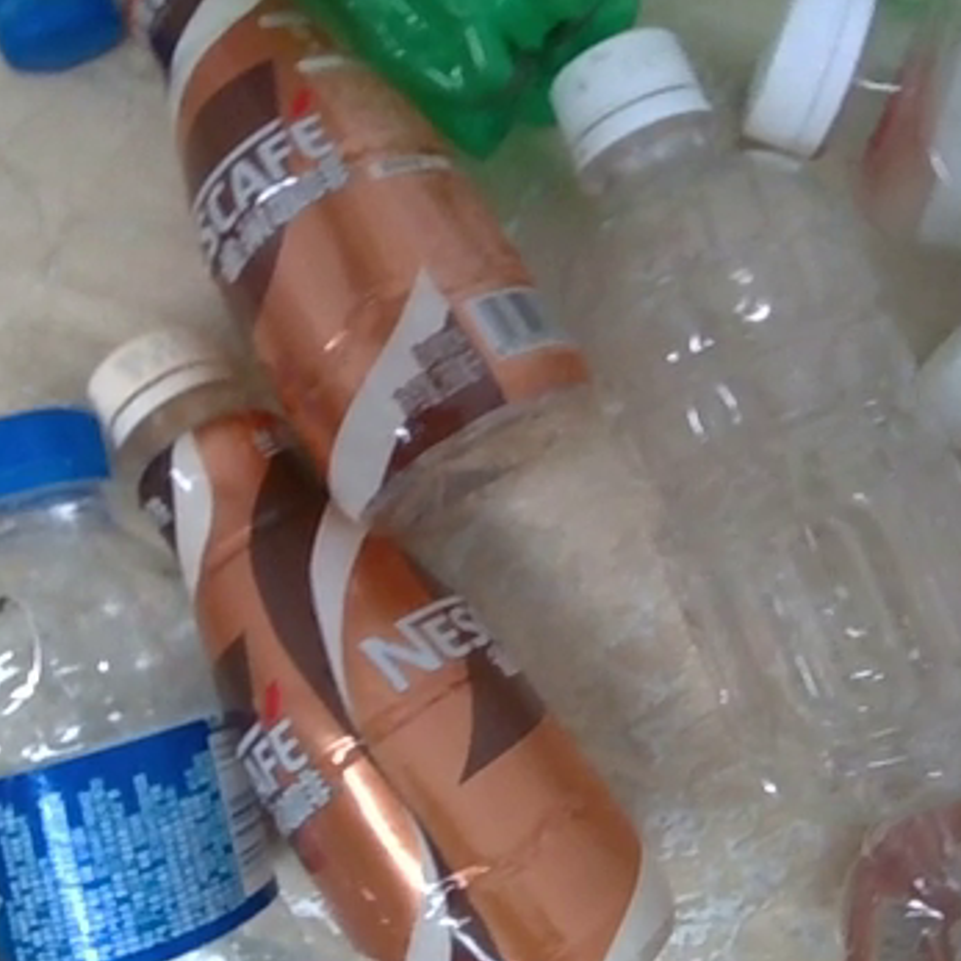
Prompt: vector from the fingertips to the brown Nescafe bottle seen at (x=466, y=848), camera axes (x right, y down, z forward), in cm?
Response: (-0.1, 3.9, 10.3)

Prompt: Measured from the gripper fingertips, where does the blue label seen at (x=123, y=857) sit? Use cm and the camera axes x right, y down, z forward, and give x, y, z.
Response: (-6.6, 4.4, 11.1)

